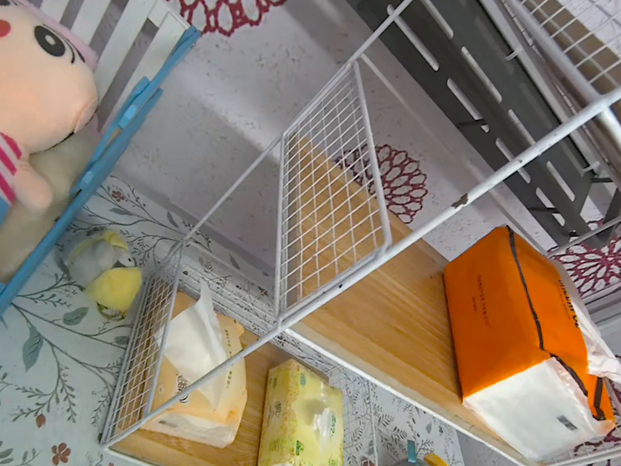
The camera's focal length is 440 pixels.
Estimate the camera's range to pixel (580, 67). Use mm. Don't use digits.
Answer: One hundred ninety millimetres
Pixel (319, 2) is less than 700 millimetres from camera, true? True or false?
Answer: True
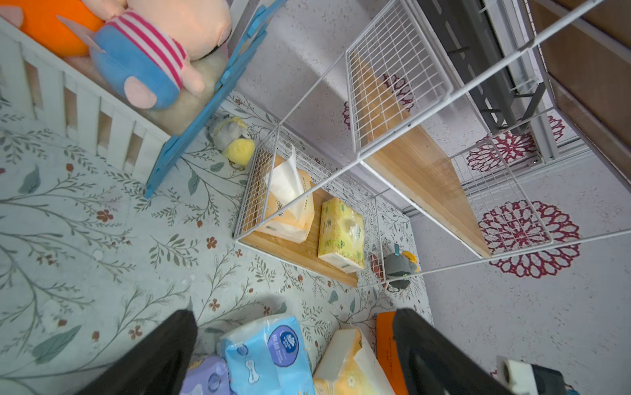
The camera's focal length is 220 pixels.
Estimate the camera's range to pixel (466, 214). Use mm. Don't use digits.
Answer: Three hundred thirty-four millimetres
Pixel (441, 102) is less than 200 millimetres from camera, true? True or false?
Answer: True
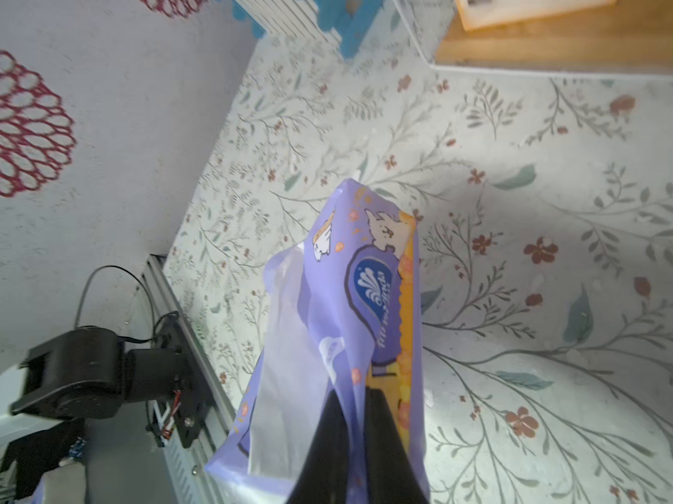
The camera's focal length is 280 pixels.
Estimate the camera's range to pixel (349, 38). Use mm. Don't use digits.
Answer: Three hundred twenty-nine millimetres
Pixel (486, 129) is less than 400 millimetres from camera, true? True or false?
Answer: True
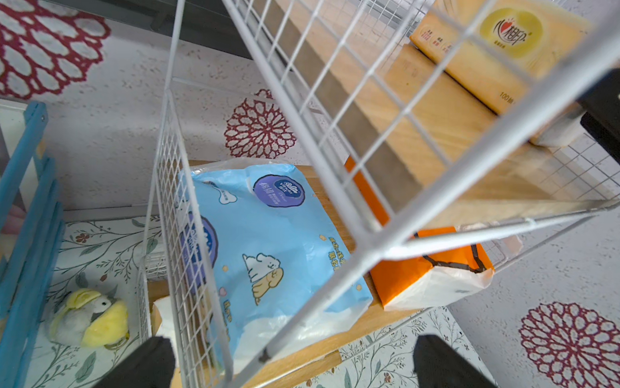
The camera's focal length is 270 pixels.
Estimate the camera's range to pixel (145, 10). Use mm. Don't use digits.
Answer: Two hundred six millimetres
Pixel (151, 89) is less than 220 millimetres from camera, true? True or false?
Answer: False
